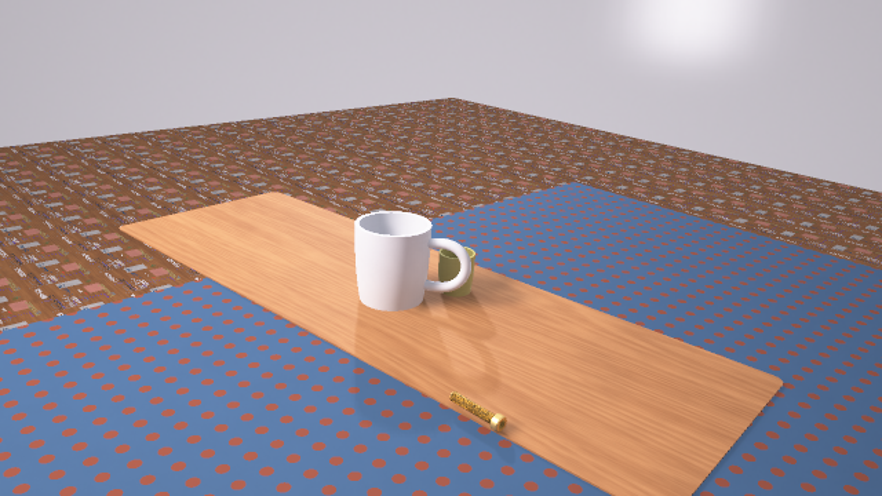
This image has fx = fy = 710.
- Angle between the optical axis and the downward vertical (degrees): 69°
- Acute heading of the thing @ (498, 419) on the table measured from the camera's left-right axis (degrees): 45°
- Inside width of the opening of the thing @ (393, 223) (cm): 6.5 centimeters
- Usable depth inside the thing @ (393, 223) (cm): 7.2 centimeters
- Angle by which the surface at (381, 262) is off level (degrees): 88°
